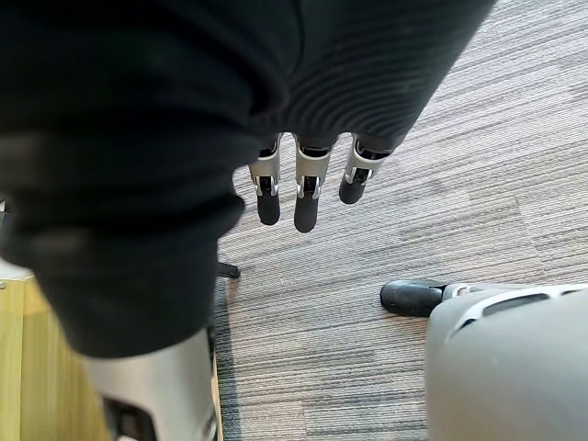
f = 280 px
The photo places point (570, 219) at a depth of 0.453 m.
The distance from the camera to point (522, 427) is 0.107 m.
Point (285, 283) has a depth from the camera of 0.594 m.
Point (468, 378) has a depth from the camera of 0.140 m.
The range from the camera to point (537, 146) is 0.487 m.
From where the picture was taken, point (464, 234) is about 0.501 m away.
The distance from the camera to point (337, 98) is 0.065 m.
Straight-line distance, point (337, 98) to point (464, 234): 0.537 m.
